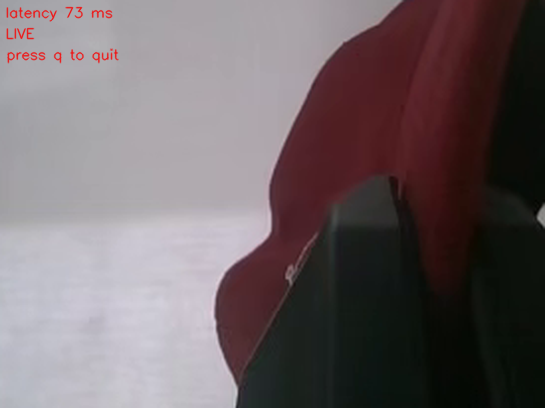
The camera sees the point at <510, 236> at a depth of 74 millimetres.
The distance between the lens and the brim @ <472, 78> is 76 millimetres.
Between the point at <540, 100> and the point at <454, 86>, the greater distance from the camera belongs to the point at <540, 100>.
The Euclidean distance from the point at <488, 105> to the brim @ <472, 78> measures 3 millimetres.
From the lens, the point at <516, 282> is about 69 millimetres away.
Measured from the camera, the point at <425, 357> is 63 millimetres away.
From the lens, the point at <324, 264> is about 73 millimetres away.
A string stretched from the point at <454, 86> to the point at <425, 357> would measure 28 millimetres.
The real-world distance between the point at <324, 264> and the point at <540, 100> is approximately 80 millimetres.
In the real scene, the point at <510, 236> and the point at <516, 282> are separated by 6 millimetres, point to point.
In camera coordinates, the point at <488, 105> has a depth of 77 millimetres.
